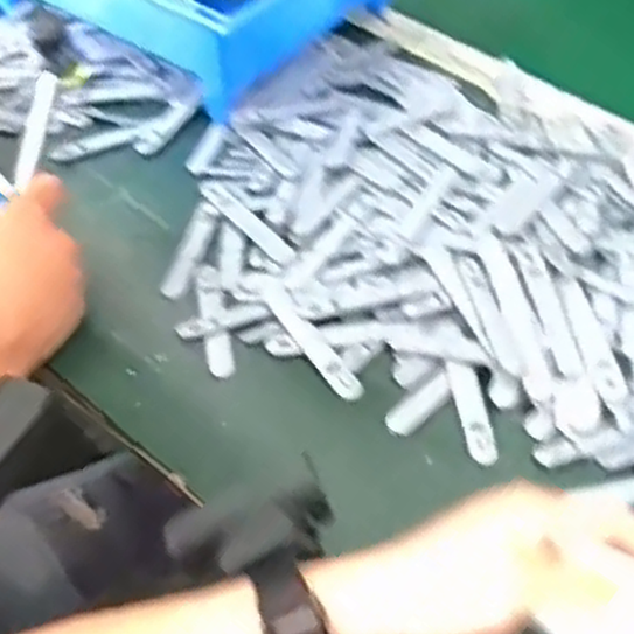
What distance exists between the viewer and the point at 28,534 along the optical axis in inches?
23.71

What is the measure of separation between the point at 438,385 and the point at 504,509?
16.5 centimetres

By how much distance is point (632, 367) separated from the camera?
0.50 m

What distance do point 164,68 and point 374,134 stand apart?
19.1 centimetres

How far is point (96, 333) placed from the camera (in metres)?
0.53

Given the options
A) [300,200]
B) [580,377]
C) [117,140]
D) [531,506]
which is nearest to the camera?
[531,506]

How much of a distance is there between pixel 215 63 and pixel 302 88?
0.09 meters

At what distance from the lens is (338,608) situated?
33.2cm

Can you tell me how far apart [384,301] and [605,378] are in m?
0.14

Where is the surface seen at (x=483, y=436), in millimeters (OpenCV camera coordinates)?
(94, 68, 492)

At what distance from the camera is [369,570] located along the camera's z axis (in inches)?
13.49

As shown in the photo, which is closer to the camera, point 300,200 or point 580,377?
point 580,377

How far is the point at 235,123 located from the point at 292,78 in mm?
67

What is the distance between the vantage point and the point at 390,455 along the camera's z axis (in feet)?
1.60

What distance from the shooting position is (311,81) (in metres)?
0.71

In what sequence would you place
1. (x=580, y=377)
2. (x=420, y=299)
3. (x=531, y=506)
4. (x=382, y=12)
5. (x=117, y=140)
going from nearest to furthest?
(x=531, y=506) < (x=580, y=377) < (x=420, y=299) < (x=117, y=140) < (x=382, y=12)

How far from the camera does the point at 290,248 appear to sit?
0.59 meters

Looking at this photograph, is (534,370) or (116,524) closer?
(534,370)

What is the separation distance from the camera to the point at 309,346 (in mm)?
532

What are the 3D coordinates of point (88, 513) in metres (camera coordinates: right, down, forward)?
(-0.187, 0.161, 0.694)

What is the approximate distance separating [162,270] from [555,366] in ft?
0.85

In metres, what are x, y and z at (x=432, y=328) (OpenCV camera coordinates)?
(0.070, 0.008, 0.537)

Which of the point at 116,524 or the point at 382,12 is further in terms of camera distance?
the point at 382,12
